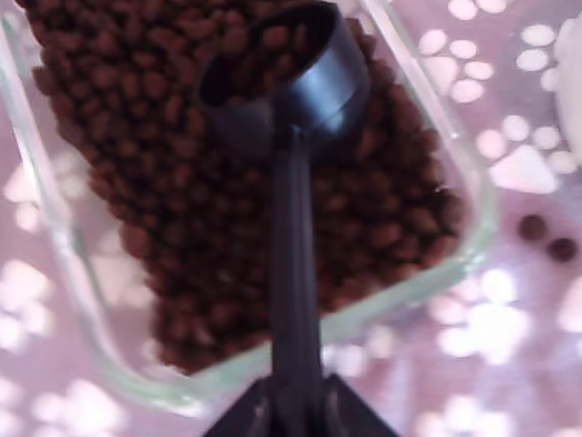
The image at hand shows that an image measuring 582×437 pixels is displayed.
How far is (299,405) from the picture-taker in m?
0.113

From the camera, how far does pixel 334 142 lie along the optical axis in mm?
183

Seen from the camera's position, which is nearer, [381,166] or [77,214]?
[381,166]

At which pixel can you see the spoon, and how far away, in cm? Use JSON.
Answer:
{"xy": [287, 100], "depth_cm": 17.1}

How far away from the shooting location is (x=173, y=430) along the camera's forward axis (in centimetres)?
23.6

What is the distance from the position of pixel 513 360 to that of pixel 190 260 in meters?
0.111

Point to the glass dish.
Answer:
(140,273)

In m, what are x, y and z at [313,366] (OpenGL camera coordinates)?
(0.004, -0.026, -0.120)

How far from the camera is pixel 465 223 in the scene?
0.185 metres

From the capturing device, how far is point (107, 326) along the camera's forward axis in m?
0.192

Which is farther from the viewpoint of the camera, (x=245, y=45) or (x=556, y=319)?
(x=556, y=319)

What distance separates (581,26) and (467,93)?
45 mm

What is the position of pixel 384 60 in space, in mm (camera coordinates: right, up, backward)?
(28, 47, -212)

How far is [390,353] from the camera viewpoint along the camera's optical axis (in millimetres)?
235

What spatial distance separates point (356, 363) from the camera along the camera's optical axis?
0.772 ft

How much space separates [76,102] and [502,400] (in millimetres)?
171

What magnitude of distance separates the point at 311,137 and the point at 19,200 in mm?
151

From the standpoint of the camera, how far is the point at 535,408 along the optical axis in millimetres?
222

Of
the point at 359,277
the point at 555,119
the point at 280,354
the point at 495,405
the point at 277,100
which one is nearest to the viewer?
the point at 280,354
